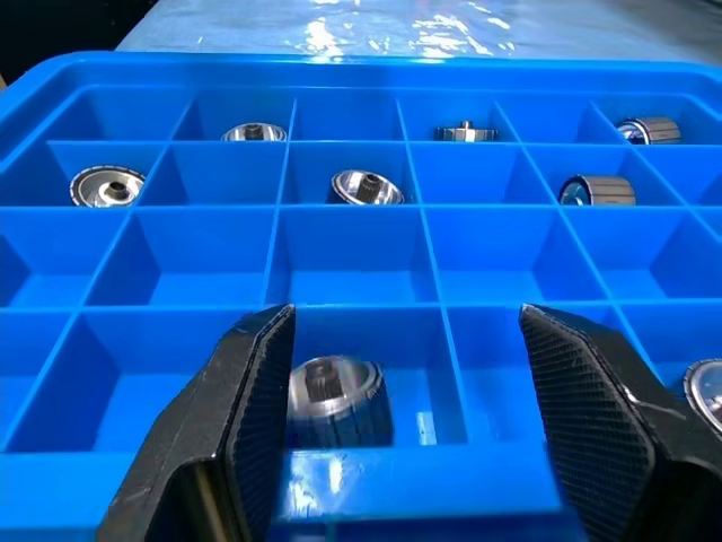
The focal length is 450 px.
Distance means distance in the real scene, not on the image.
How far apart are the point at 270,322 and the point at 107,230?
11.4 centimetres

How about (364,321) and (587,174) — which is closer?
(364,321)

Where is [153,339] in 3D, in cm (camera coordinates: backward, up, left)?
(-13.6, -2.1, 6.3)

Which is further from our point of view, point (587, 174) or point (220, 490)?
point (587, 174)

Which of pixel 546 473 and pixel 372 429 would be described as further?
pixel 372 429

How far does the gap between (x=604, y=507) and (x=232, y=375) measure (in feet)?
0.201

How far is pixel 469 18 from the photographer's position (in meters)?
0.502

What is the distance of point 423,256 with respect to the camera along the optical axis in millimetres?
162

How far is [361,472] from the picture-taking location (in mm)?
81

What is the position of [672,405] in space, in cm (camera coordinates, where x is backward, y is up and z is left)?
(-6.4, -1.9, -4.6)

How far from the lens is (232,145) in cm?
20.0

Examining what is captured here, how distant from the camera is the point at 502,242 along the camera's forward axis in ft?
0.598

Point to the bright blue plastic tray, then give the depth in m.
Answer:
[372,486], 0.080 m

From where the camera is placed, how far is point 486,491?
80 millimetres

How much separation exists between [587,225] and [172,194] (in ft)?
0.588

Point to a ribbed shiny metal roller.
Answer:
(334,403)

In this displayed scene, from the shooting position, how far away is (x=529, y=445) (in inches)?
3.41

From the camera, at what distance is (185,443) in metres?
0.061
